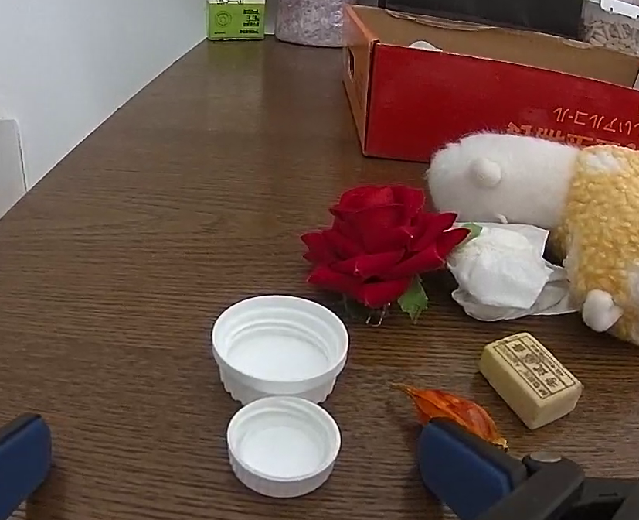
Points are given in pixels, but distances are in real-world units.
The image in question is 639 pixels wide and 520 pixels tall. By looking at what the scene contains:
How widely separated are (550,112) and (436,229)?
0.182 meters

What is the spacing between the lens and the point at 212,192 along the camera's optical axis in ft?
0.984

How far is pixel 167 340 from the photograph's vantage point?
19.5 cm

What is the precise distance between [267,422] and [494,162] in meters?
0.154

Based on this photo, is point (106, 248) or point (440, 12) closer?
point (106, 248)

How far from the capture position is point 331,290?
0.750 ft

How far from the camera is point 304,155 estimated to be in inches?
14.06

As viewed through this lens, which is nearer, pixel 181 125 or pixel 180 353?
pixel 180 353

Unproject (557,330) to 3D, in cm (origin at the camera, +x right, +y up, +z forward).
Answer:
(9.7, -2.7, 21.9)

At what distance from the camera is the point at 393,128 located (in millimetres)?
347

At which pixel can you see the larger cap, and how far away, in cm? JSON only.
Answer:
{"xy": [280, 347], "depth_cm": 17.7}

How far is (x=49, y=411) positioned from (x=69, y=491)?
1.29 inches

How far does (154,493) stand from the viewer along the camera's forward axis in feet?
0.460

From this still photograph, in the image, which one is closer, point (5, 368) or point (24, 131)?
point (5, 368)

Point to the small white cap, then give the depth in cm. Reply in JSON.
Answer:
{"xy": [283, 455], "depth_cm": 14.7}

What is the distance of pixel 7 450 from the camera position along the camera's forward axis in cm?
10.7

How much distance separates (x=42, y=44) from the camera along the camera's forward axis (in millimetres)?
810

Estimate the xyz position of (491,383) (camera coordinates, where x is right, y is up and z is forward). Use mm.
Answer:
(59, -41, 187)

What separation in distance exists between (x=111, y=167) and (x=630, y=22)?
0.697 m
